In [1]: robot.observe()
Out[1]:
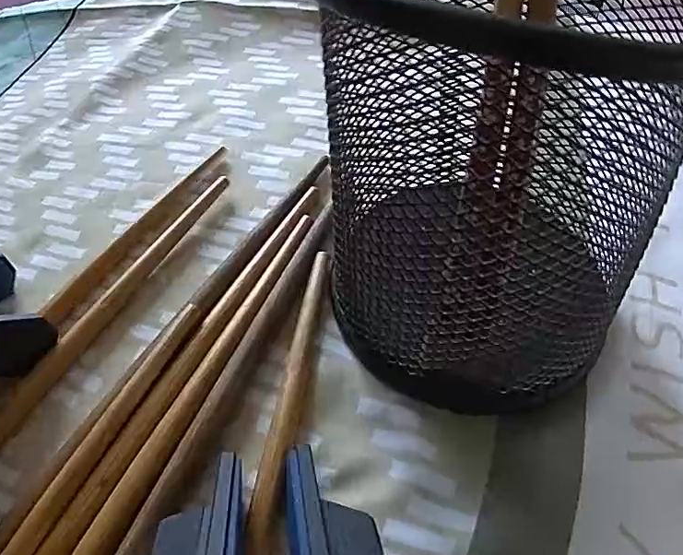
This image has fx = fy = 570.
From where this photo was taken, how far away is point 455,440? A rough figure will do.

13 cm

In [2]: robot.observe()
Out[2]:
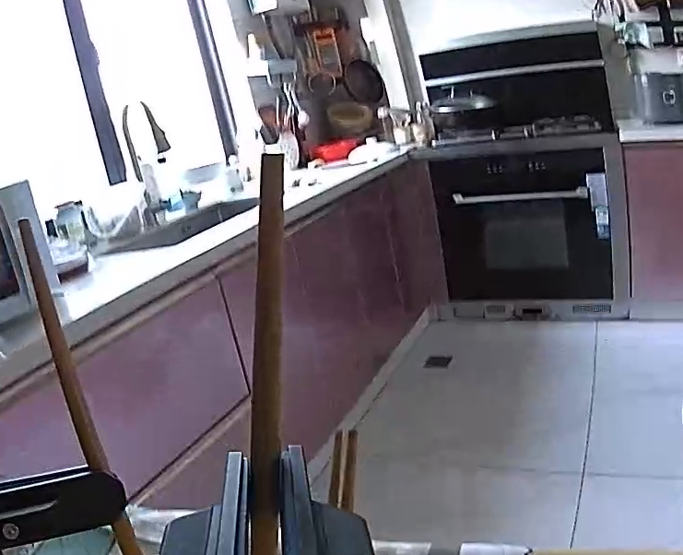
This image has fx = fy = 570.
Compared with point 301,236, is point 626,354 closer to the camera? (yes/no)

No

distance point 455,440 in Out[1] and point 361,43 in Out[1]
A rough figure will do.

9 cm

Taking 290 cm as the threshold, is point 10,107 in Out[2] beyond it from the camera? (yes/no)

No

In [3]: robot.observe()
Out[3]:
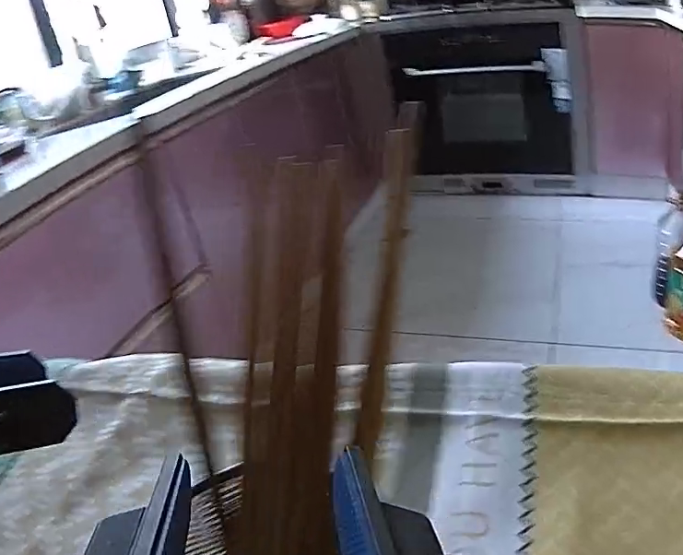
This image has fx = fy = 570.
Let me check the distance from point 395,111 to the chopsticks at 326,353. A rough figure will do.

231 cm

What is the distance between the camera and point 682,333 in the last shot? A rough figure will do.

139 cm

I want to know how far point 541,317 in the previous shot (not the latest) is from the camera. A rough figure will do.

242 cm

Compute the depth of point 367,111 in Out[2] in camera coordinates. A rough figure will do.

280 cm

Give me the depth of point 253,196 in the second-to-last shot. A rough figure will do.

199 cm

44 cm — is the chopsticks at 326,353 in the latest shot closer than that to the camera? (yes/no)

Yes

